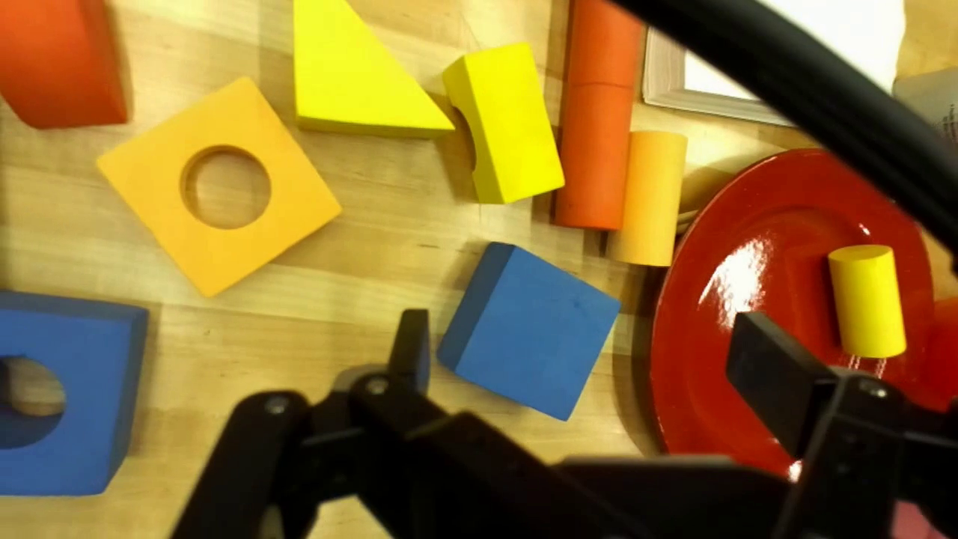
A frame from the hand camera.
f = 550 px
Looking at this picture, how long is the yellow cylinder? approximately 8cm
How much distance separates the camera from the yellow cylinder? approximately 40cm
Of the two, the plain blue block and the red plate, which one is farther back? the red plate
